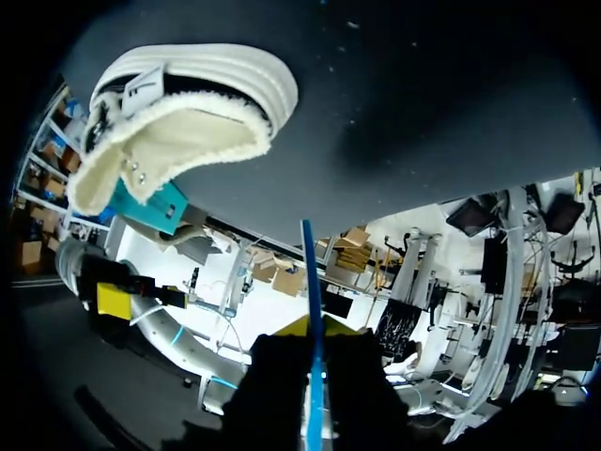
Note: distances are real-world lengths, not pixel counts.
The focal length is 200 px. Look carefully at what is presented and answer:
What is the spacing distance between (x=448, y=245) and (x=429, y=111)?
2.383 m

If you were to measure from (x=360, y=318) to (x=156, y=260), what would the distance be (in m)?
3.960

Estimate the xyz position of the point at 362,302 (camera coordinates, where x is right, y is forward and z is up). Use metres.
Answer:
(0.904, 3.444, -1.153)

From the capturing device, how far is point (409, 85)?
0.072m

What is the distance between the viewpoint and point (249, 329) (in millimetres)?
3102

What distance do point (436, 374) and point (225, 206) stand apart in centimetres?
561.5

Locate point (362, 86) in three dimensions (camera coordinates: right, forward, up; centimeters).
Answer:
(2.9, 8.7, 8.9)

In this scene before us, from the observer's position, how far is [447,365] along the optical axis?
11.007 ft

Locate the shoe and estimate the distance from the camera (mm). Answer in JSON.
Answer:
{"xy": [179, 123], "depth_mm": 120}

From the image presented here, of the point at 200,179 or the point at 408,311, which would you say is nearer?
the point at 200,179

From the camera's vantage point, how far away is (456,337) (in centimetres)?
349.1

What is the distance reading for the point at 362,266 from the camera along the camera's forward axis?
123.19 inches

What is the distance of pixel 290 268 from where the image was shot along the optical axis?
67.56 inches

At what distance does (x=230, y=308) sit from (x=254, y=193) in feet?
5.244

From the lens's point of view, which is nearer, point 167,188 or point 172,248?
point 167,188

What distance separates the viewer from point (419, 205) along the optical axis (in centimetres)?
18.3

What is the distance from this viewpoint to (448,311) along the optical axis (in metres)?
3.511

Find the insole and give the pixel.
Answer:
[312,283]

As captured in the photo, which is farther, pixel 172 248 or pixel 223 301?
pixel 172 248
